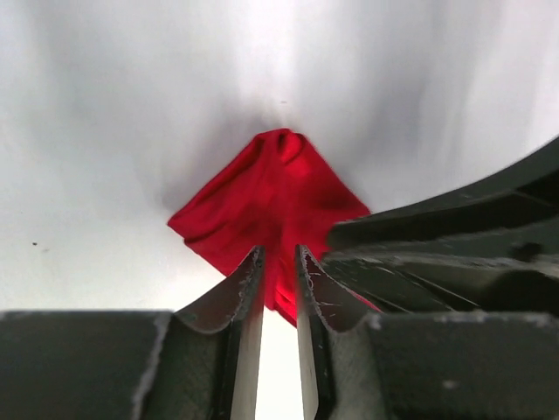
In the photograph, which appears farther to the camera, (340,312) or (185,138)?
(185,138)

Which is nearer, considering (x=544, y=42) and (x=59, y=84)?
(x=59, y=84)

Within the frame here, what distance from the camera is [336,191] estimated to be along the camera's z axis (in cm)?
18.7

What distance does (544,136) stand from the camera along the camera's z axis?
262 millimetres

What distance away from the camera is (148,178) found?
0.518 feet

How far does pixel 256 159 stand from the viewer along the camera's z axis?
0.538 ft

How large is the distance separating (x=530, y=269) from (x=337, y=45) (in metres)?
0.132

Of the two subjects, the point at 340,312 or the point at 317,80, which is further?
the point at 317,80

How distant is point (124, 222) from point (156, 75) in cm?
6.8

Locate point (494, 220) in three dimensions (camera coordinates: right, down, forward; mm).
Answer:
(91, 3, 145)

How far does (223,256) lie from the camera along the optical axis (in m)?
0.172

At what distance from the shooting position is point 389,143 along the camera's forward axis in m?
0.206

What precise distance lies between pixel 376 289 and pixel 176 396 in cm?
11.9

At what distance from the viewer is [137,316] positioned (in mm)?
35

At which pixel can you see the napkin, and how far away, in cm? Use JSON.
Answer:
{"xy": [263, 192], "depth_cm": 16.4}

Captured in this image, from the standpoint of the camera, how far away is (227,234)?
6.59 inches

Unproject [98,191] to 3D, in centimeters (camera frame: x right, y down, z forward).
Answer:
(-8.2, -1.0, 15.1)

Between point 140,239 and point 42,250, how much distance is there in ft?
0.133
